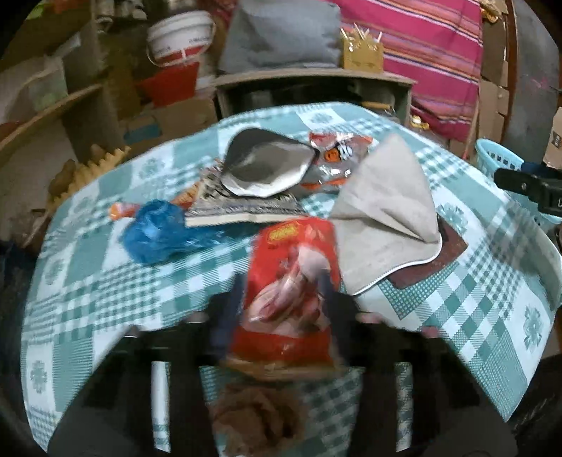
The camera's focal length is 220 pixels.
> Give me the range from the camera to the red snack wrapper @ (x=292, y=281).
108 mm
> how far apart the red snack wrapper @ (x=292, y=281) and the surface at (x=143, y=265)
151 mm
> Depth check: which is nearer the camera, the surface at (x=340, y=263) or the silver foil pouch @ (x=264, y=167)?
the surface at (x=340, y=263)
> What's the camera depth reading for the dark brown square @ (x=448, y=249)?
138 mm
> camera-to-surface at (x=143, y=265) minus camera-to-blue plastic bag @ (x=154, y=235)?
37 mm
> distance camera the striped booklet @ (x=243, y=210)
171 mm
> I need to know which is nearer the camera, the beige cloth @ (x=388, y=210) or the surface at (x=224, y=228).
the beige cloth @ (x=388, y=210)
